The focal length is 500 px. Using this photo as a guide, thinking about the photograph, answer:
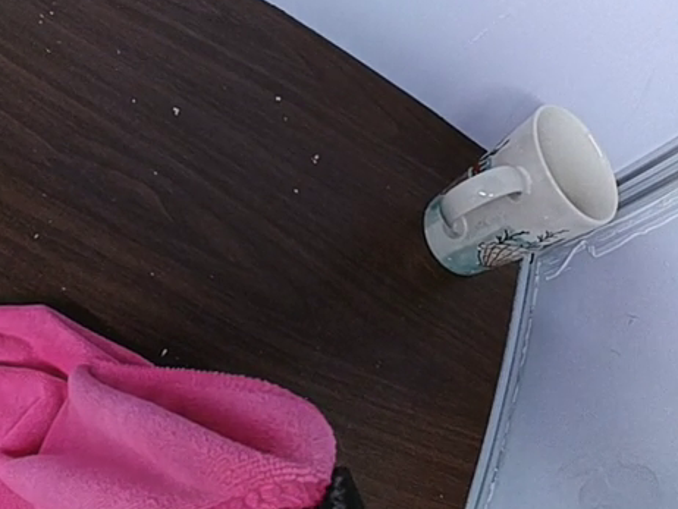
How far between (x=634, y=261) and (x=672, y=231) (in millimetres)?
47

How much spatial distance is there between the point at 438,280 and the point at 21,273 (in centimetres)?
30.4

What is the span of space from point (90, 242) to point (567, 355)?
15.96 inches

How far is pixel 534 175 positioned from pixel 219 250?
0.208 metres

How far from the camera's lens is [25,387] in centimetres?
21.7

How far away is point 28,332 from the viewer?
0.227 metres

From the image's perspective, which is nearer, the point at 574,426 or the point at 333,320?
the point at 333,320

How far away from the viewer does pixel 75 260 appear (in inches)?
10.70

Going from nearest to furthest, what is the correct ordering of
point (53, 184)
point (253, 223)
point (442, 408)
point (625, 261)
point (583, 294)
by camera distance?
point (53, 184) < point (253, 223) < point (442, 408) < point (625, 261) < point (583, 294)

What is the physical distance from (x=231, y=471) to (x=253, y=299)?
231 millimetres

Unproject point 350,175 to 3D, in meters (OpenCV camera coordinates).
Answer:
(0.009, -0.063, 0.391)

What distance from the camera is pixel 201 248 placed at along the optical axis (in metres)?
0.314

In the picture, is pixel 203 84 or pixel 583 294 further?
pixel 583 294

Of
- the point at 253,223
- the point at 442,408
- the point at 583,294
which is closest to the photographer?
the point at 253,223

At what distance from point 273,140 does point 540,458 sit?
347 millimetres

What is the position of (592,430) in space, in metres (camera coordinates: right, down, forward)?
(0.206, 0.145, 0.354)

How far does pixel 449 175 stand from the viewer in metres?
0.446

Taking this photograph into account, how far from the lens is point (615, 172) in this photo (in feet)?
1.445

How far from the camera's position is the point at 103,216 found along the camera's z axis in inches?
11.38

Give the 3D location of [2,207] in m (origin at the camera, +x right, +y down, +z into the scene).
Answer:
(-0.208, -0.026, 0.257)

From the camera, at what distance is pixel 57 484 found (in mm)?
174

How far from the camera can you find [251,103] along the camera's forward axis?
0.369 metres
